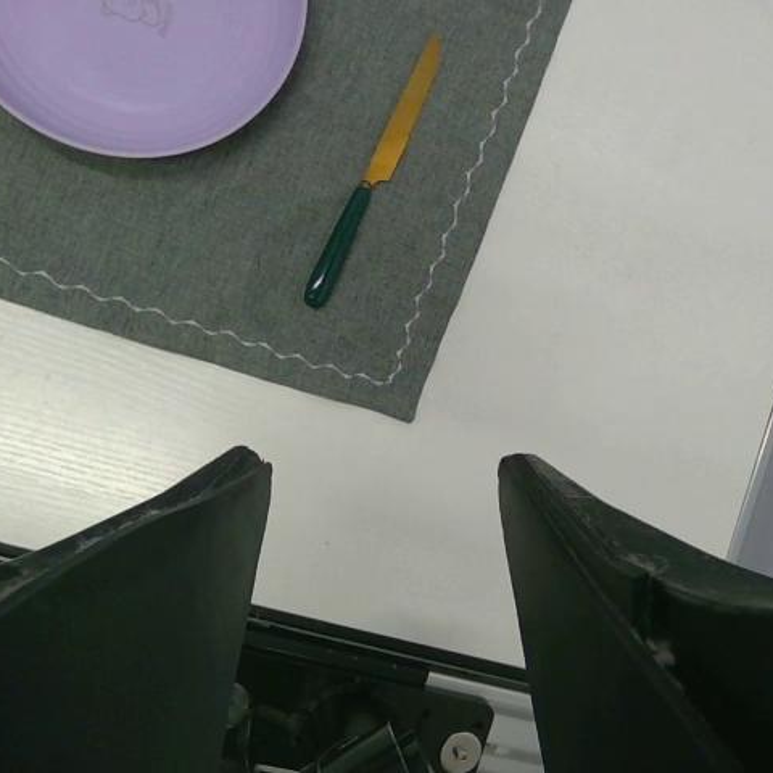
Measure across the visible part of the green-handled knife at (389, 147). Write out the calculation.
True span ≈ 18.9 cm
Edges: (310, 306), (439, 50)
Span in the image = sqrt((439 - 310)^2 + (306 - 50)^2) = 287 px
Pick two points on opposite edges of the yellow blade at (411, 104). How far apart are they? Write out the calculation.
True span ≈ 10.3 cm
Edges: (374, 183), (439, 45)
Span in the image = sqrt((439 - 374)^2 + (183 - 45)^2) = 153 px
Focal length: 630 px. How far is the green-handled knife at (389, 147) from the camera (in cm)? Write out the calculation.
Depth = focal length * true span / span in the image = 630 * 18.9 / 287 = 41.5 cm
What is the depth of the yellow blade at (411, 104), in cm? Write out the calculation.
Depth = focal length * true span / span in the image = 630 * 10.3 / 153 = 42.4 cm
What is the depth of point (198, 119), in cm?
37.3
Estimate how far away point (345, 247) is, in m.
0.398
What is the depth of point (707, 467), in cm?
47.0
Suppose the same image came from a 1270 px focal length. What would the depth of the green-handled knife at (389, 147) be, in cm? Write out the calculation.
Depth = focal length * true span / span in the image = 1270 * 18.9 / 287 = 83.6 cm
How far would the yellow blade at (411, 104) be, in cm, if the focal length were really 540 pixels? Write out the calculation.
Depth = focal length * true span / span in the image = 540 * 10.3 / 153 = 36.4 cm
